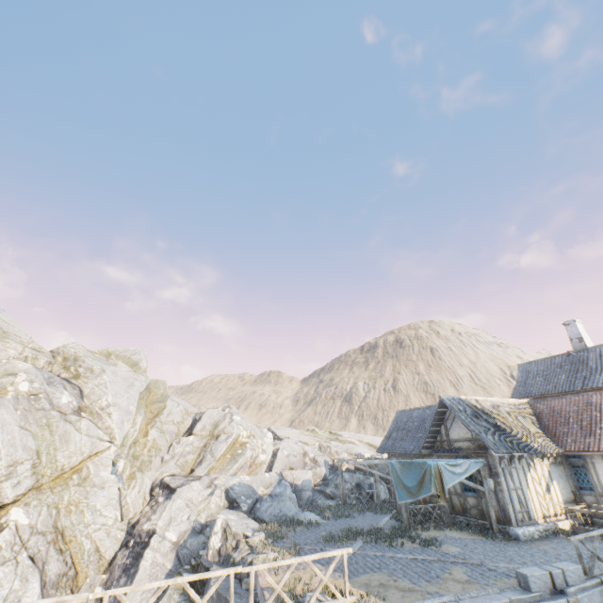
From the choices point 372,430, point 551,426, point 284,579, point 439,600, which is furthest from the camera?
point 372,430

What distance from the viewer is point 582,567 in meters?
9.15

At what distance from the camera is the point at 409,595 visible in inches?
338

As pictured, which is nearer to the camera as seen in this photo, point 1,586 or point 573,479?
point 1,586

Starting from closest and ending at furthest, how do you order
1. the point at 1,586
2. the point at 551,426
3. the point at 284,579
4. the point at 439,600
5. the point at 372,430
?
the point at 284,579
the point at 439,600
the point at 1,586
the point at 551,426
the point at 372,430

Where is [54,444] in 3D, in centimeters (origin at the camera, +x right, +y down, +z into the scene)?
(-1406, 812, 1714)

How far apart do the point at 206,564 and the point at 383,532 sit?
323 inches

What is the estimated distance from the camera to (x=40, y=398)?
18.0m

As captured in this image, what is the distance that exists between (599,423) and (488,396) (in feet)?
220

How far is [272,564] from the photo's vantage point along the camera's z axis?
7.34 meters

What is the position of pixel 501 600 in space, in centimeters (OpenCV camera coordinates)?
(527, 788, 794)

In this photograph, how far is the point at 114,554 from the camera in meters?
16.2

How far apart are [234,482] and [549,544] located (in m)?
16.8

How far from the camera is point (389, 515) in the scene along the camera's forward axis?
719 inches

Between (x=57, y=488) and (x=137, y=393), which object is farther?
(x=137, y=393)

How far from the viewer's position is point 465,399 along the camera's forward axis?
1823 cm

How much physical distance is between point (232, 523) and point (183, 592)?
3108mm

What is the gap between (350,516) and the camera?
1795 centimetres

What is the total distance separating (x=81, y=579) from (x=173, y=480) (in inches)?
231

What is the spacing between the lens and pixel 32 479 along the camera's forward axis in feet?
50.9

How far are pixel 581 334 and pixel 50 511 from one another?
117ft

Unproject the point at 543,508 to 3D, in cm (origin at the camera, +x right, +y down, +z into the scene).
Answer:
(1182, 1011, 1474)
